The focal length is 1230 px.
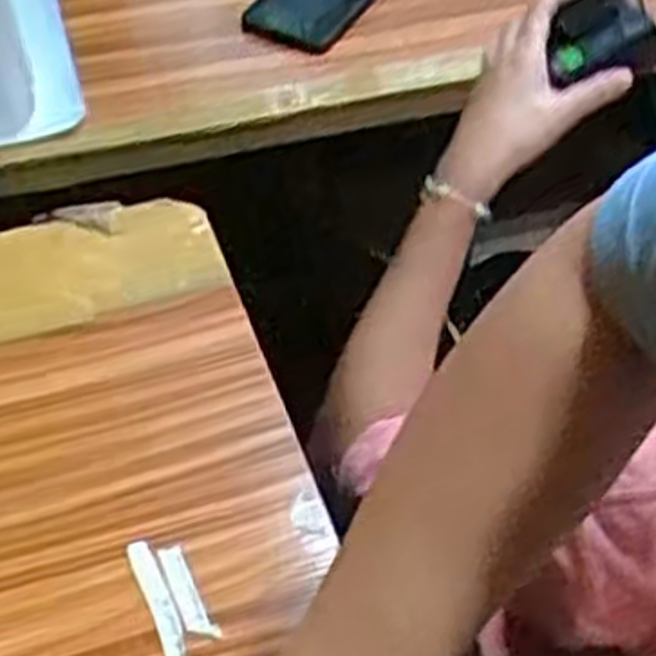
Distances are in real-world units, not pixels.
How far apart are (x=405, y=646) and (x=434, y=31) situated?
0.625 m

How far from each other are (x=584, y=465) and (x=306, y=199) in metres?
0.564

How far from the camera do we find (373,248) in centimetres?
108.7

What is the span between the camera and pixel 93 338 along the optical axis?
784 millimetres

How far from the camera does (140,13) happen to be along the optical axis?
40.15 inches

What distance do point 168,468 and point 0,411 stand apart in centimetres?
11.2

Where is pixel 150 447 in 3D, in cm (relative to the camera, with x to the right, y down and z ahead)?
(-10.5, 7.1, 72.7)

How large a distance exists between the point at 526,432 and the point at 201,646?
0.249 metres

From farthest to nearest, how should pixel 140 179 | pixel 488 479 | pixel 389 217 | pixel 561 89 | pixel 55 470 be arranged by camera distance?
1. pixel 389 217
2. pixel 140 179
3. pixel 561 89
4. pixel 55 470
5. pixel 488 479

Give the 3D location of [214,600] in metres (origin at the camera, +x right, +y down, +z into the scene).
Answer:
(-0.061, 0.146, 0.657)

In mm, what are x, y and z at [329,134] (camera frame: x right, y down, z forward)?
(1, -153, 978)

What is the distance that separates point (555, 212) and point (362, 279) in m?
0.184

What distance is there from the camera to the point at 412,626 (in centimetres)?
49.1

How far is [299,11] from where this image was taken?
1.017 metres

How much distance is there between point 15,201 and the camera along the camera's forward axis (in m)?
0.913

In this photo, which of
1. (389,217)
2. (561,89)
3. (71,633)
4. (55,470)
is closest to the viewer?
(71,633)

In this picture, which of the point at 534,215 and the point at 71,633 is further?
the point at 534,215

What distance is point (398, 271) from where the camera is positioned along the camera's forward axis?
0.828 meters

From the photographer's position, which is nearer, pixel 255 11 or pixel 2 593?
pixel 2 593

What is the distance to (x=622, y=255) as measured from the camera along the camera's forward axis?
0.459 m

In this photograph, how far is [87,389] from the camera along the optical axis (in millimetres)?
753

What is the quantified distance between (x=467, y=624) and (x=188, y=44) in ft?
2.059
